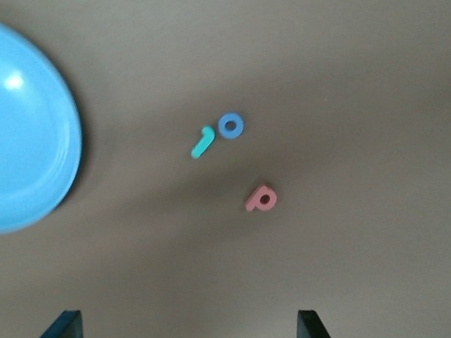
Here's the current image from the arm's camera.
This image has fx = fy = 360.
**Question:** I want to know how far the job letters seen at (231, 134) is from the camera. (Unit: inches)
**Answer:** Approximately 14.2 in.

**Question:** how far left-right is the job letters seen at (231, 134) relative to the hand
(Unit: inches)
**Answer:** It comes to 1.1 in to the right.

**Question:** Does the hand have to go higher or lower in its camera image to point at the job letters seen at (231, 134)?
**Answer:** Up, in its own frame.

